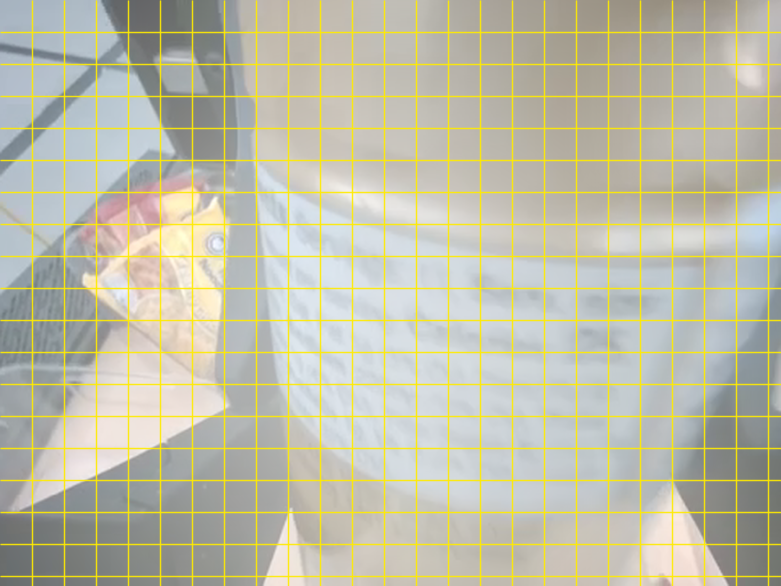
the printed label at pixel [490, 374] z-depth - 0.052 meters
